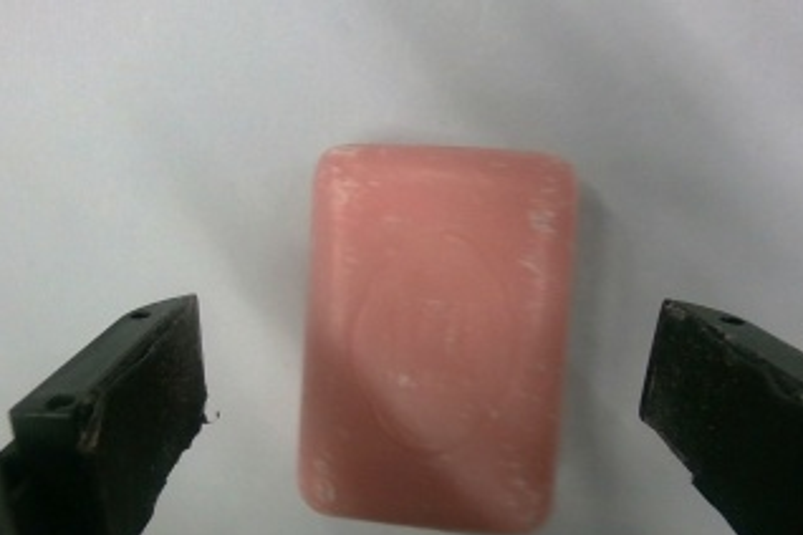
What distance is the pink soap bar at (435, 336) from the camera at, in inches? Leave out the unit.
4.3
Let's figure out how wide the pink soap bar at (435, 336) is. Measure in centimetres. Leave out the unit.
5.2
